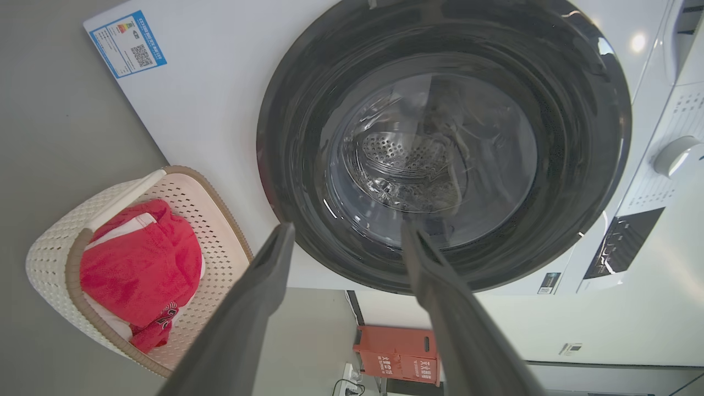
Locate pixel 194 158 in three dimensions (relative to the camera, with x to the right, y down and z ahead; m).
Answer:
(-0.281, -0.093, 0.480)

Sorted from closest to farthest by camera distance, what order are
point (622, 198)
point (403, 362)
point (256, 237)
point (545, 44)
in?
point (545, 44), point (622, 198), point (256, 237), point (403, 362)

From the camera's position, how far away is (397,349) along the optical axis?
1817mm

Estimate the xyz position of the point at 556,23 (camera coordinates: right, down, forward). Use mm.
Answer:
(219, -200, 274)

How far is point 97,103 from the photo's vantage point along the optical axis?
0.381 metres

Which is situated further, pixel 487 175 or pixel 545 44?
pixel 487 175

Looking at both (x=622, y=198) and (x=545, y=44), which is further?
(x=622, y=198)

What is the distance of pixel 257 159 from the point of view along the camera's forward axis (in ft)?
1.415

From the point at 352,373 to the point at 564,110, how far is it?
1798mm

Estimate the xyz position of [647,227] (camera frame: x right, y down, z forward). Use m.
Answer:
(0.514, 0.031, 0.440)

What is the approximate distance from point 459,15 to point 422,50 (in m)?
0.055

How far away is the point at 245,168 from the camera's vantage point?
0.479 meters

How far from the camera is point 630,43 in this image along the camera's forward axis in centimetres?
28.3

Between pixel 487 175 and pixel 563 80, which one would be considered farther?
pixel 487 175

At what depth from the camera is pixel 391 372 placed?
1.964 m

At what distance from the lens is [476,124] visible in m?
0.390

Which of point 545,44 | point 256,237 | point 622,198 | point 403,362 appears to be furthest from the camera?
point 403,362

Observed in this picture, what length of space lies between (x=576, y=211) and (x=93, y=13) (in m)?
0.751

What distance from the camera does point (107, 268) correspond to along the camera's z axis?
13.23 inches

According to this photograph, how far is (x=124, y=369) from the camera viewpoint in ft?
1.361

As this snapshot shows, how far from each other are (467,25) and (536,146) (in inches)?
7.39

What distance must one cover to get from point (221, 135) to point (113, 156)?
16.5 cm

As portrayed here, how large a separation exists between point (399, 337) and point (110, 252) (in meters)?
1.862
